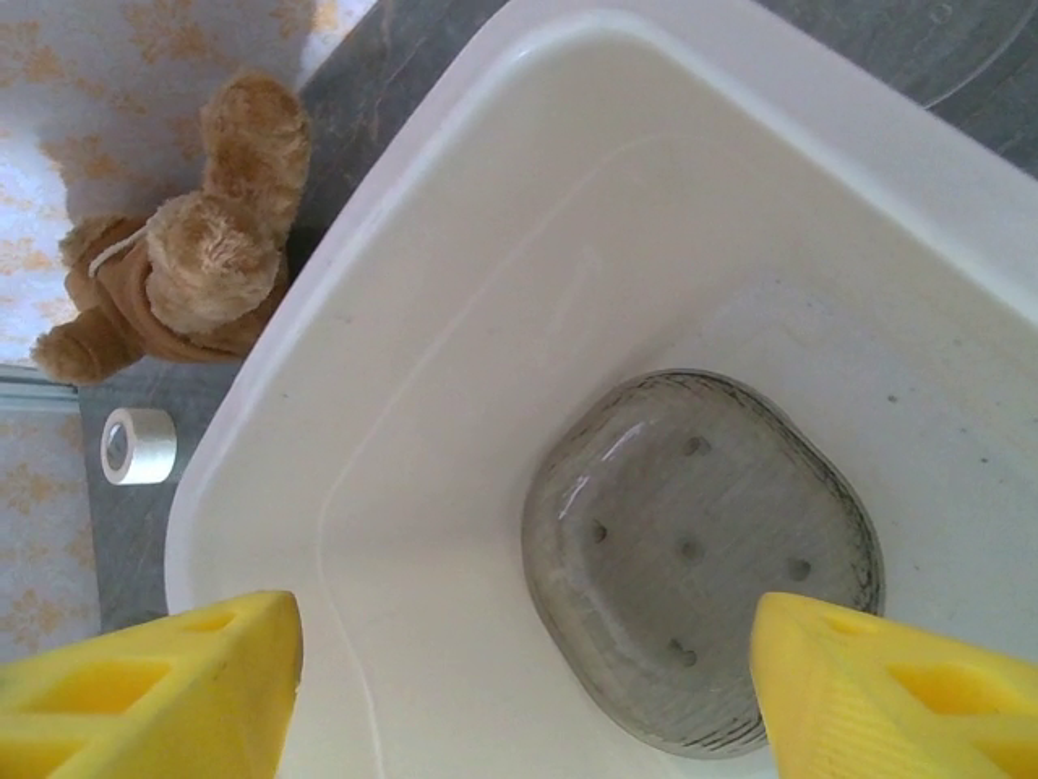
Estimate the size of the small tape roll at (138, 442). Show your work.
Real size ≈ 6.7 cm
Opposite edges: (137, 408), (137, 484)
Size in pixels = 484 - 408 = 76 px
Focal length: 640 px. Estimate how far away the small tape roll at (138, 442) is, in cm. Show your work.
Distance = focal length · real size / size in pixels = 640 · 6.7 / 76 = 56.4 cm
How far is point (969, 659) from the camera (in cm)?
7.0
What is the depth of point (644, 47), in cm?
12.4
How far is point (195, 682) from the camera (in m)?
0.066
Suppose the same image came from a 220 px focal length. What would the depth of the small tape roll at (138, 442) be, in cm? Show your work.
Distance = focal length · real size / size in pixels = 220 · 6.7 / 76 = 19.4 cm
